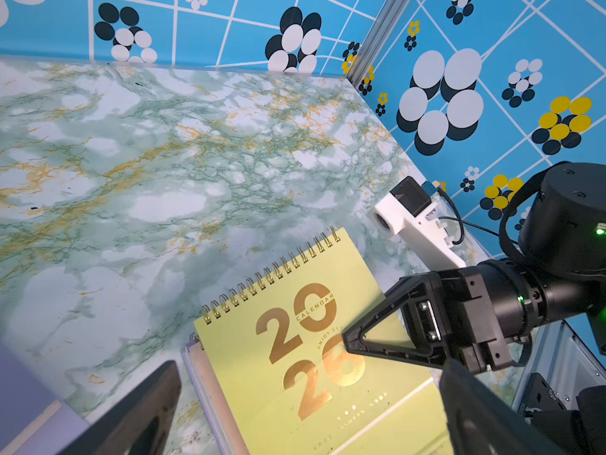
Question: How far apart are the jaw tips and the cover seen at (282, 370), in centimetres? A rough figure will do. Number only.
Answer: 13

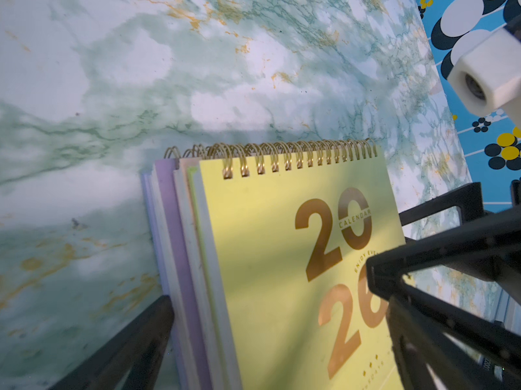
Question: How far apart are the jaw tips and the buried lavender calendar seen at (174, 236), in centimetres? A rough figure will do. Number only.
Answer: 5

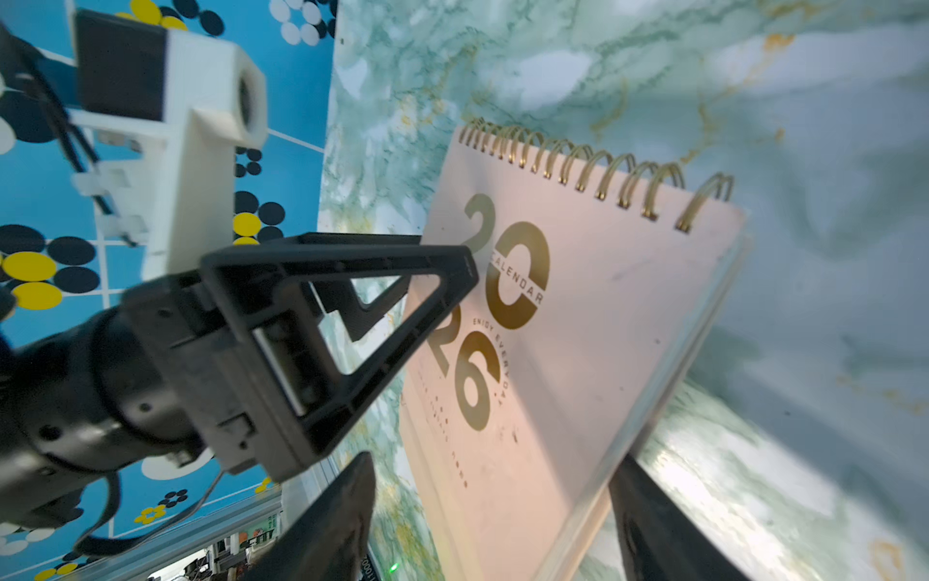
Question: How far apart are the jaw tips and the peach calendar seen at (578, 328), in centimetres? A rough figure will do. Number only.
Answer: 5

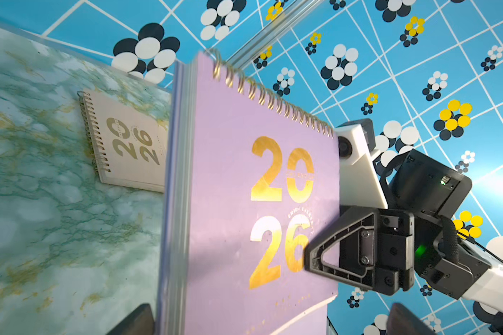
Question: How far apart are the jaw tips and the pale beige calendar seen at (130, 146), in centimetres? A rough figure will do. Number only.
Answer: 38

